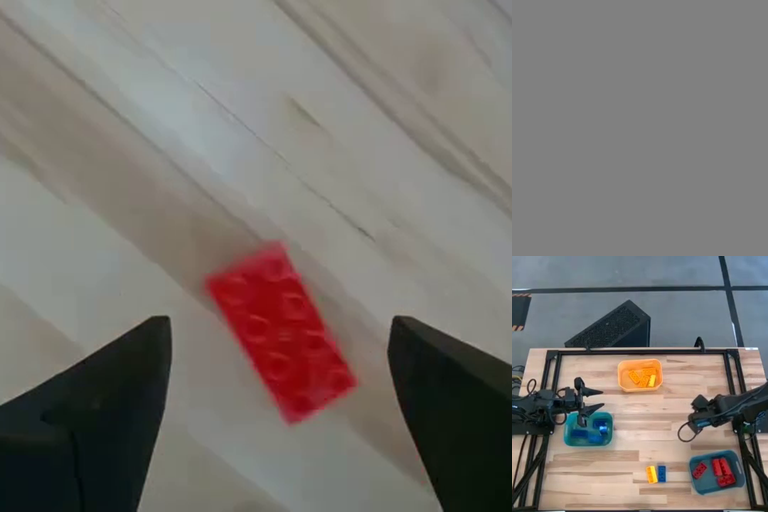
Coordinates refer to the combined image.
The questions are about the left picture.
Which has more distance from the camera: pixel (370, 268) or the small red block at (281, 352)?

pixel (370, 268)

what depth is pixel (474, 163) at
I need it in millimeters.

~205 millimeters

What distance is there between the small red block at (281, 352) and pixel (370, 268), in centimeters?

~5.7 centimeters

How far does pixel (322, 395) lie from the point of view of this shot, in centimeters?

~17.3 centimeters

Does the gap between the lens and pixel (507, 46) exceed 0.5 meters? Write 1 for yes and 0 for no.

0

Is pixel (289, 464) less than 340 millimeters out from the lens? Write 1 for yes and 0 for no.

1

